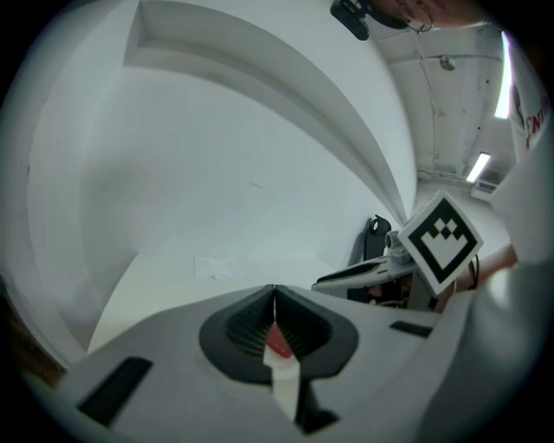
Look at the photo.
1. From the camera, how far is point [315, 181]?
roughly 57.4 cm
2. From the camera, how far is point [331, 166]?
roughly 61.3 cm
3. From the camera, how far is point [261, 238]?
roughly 49.6 cm
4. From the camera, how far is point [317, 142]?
roughly 52.5 cm
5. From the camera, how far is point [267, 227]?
roughly 49.8 cm
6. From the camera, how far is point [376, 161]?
roughly 72.7 cm
